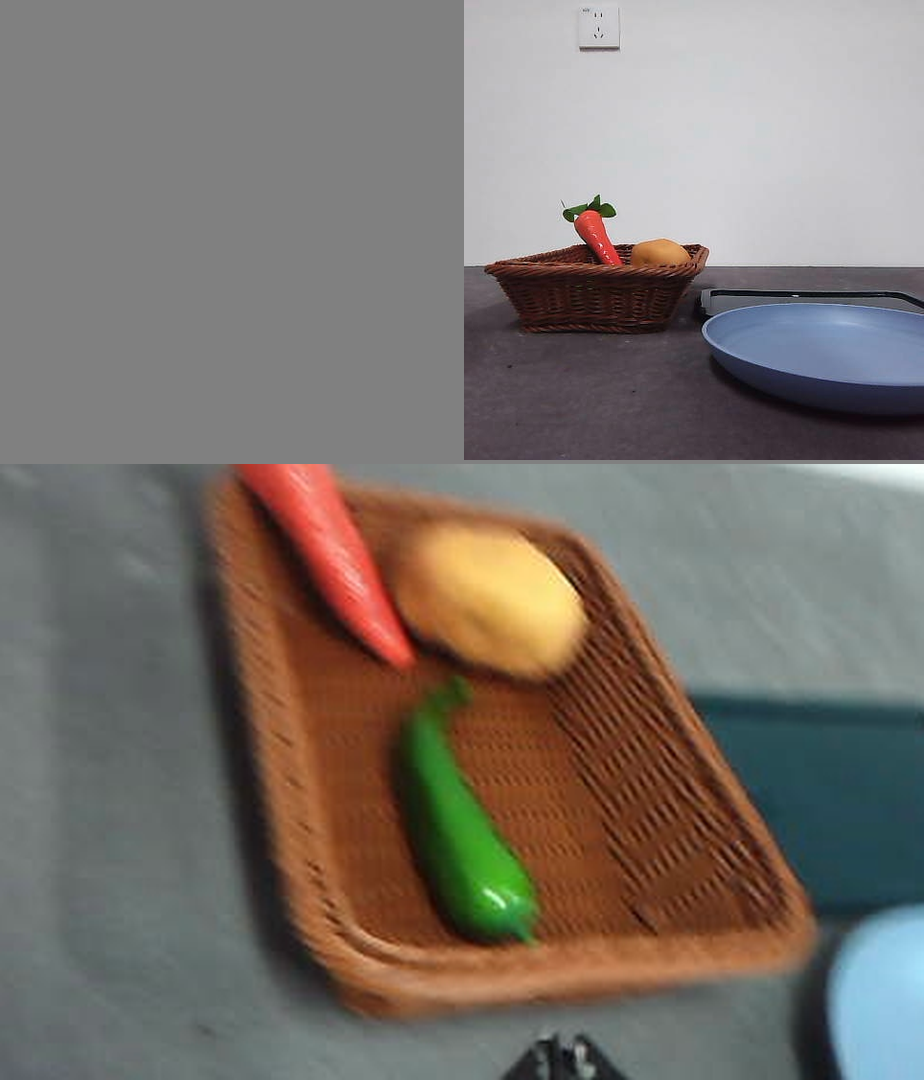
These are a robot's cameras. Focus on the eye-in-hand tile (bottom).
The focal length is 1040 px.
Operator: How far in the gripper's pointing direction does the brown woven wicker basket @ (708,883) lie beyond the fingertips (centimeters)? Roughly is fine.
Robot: 28cm
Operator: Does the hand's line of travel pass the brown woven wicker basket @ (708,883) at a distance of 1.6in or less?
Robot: No
